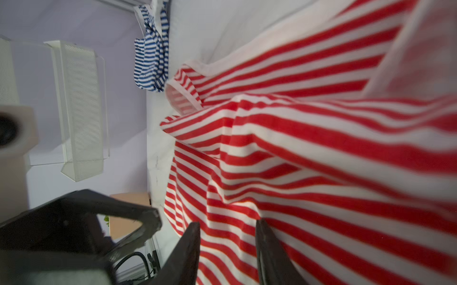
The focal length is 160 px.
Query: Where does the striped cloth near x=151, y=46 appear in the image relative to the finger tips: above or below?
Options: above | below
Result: above
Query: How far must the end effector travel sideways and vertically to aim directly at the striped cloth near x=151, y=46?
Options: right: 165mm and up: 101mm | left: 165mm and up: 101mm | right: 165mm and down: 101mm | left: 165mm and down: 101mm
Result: left: 165mm and up: 101mm
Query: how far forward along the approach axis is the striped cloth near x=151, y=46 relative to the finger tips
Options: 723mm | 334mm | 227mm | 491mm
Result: 334mm
